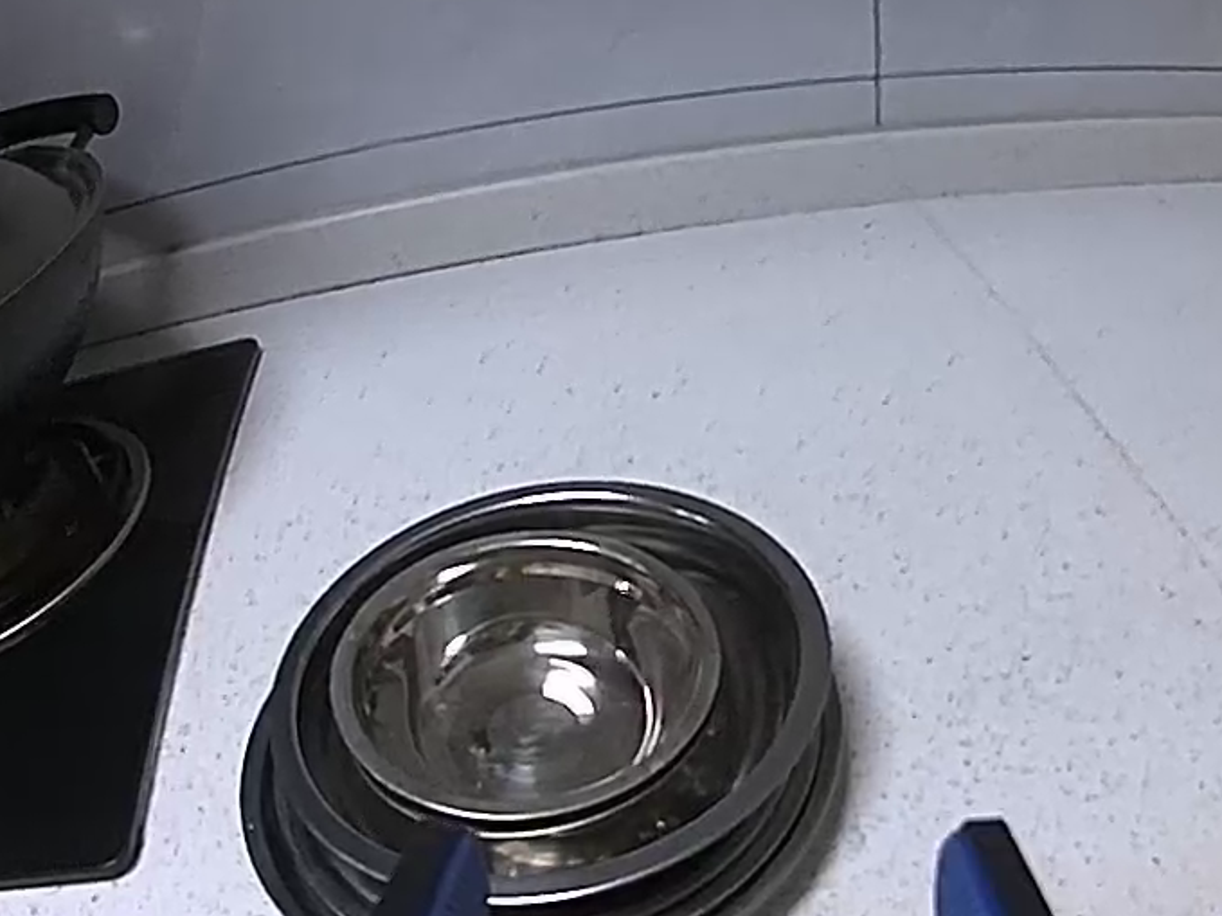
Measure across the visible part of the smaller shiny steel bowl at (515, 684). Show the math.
Physical size: about 13.4 cm
Edges: (328, 683), (718, 683)
Size in pixels = 718 - 328 = 390 px
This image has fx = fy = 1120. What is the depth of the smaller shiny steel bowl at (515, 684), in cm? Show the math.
Distance = focal length * physical size / size in pixels = 1120 * 13.4 / 390 = 38.5 cm
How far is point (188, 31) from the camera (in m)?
0.605
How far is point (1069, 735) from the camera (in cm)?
39.2
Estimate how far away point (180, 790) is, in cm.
39.4
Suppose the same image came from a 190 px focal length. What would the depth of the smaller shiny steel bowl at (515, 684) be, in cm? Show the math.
Distance = focal length * physical size / size in pixels = 190 * 13.4 / 390 = 6.5 cm
